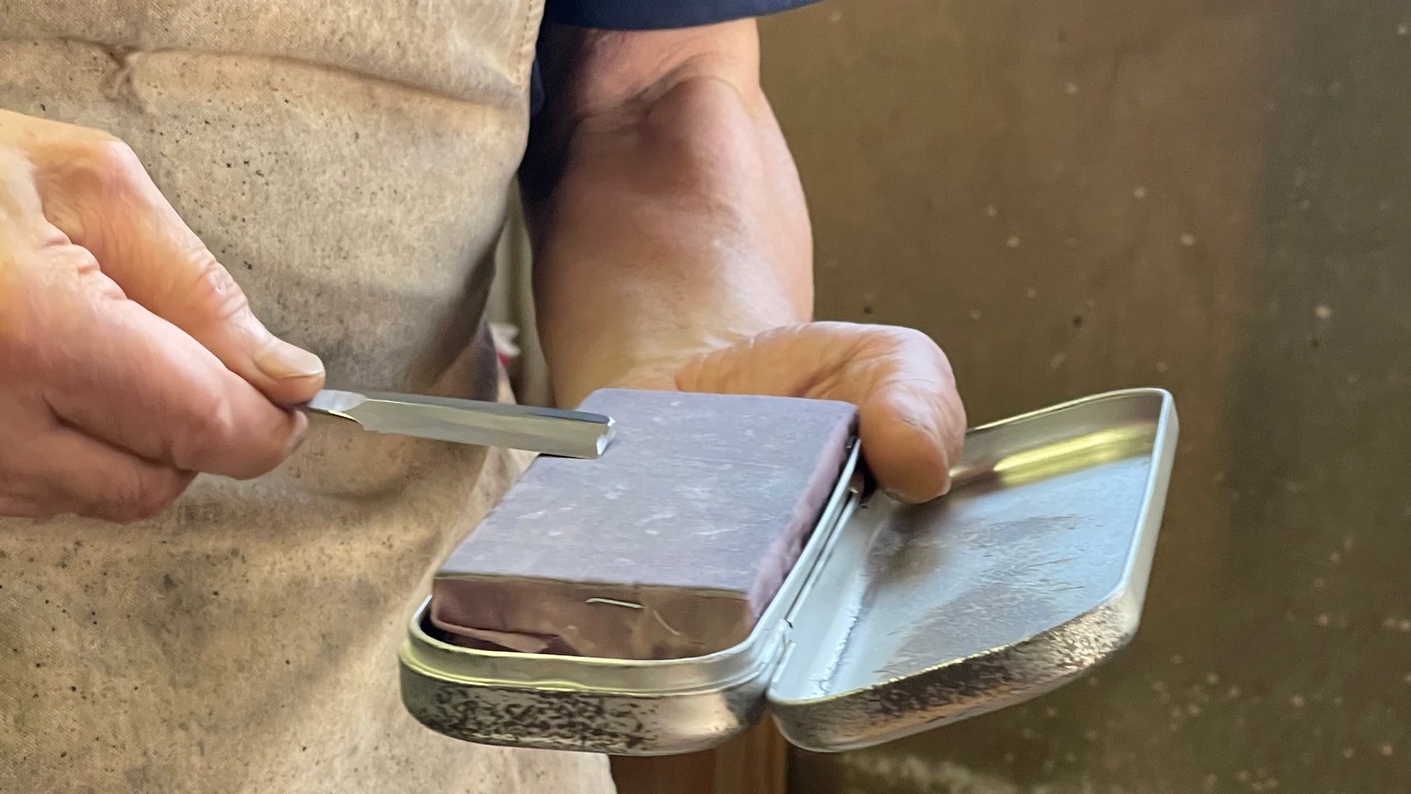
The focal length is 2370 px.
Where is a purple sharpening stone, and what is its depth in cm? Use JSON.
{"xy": [649, 528], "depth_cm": 57.0}
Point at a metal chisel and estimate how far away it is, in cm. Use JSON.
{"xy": [470, 421], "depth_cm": 59.3}
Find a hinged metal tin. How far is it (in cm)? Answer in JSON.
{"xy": [873, 608], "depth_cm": 62.1}
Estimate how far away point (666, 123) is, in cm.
83.3
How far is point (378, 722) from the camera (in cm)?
72.0
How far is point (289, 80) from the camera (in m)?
0.66
